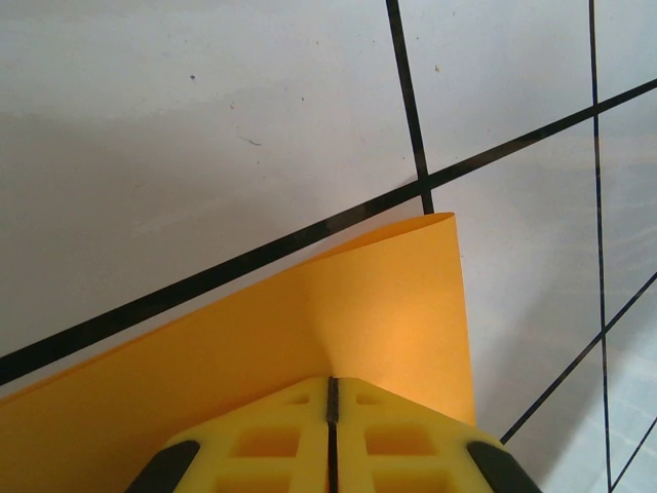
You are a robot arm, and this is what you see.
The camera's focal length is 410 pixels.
Is the spot at column 451, row 111 nearer than 5 centimetres to the camera or not?
No.
Say the depth of the spot at column 492, row 369.
Approx. 13.4 centimetres.
The spot at column 580, row 229 vs the spot at column 106, row 287, which is nearer the lens?
The spot at column 106, row 287.
does the spot at column 539, row 380 sit further than 33 centimetres away from the lens
No.
how far away is the spot at column 539, row 448 from the camera in this shot
Approx. 16.2 centimetres.
Find the depth of the spot at column 355, row 422.
Approx. 7.0 centimetres.
